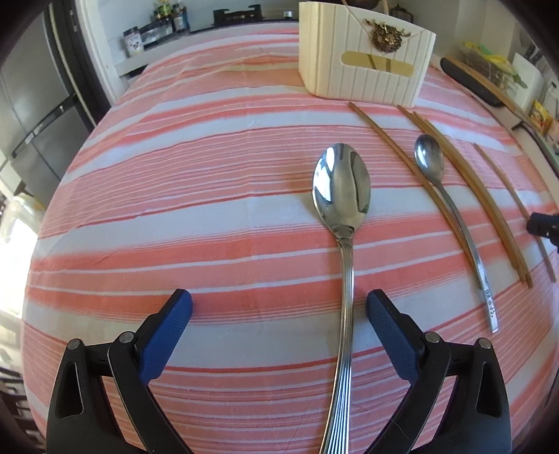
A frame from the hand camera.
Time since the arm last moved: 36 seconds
**Question:** Please determine how far apart the surface at [341, 264] and the surface at [415, 198] are. Tell me briefly.
**Answer:** It comes to 9cm.

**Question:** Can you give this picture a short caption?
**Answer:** Spoons and sticks on a striped tablecloth

**Question:** Tell me the distance between the surface at [308, 152] and the striped cloth seen at [175, 196]. Tell me briefly.
**Answer:** Somewhere around 11cm.

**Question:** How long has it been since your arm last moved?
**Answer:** It has been 36 seconds since my arm last moved.

**Question:** Do you think the striped cloth seen at [175, 196] or the surface at [434, 136] is closer to the camera? Use a full sentence.
**Answer:** It looks like the striped cloth seen at [175, 196] is nearer.

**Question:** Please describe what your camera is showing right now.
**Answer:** My black gripper fingers are over a table covered in red and white striped cloth, with metal spoons, thin wooden sticks and a cream-coloured container on it.

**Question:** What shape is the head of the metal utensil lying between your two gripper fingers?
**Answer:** oval

